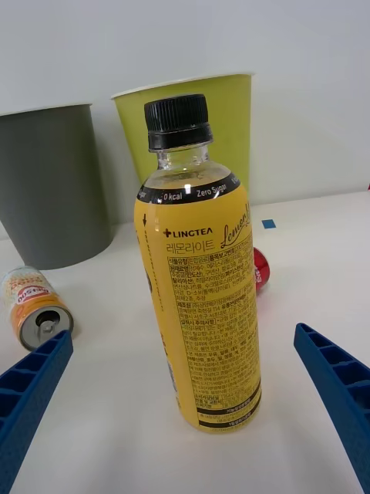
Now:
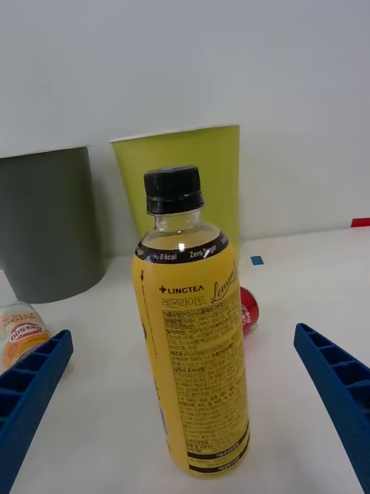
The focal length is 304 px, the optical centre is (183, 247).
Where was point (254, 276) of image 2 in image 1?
[266, 239]
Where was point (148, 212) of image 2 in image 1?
[150, 150]
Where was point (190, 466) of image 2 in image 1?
[200, 422]
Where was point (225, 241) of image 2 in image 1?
[236, 182]
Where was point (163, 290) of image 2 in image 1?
[168, 234]
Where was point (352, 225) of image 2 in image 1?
[368, 188]
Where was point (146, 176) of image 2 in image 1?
[146, 106]
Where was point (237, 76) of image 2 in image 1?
[249, 21]
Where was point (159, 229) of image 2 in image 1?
[162, 168]
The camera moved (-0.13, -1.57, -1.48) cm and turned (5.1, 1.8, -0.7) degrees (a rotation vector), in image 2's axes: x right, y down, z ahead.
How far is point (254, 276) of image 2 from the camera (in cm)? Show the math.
In image 1: (266, 239)
Lens distortion: small
Without the rotation = (266, 239) rotated by (-5.1, -1.8, 0.7) degrees = (256, 267)
Shift in y = 267 - 276 = -9 px, too small to triangulate
Depth by eye: about 48.3 cm
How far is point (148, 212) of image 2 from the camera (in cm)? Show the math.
In image 1: (150, 150)
Lens distortion: small
Without the rotation = (150, 150) rotated by (-5.1, -1.8, 0.7) degrees = (142, 178)
Shift in y = 178 - 212 = -34 px
Pixels from centre = 178 - 247 = -69 px
Depth = (focal length * move down - pixels from centre * move ahead) / shift = (304 * (-1.57) - (-69) * (-1.48)) / (-34) = (-477.28 - 102.12) / (-34) = -579.4 / (-34) = 17.0 cm
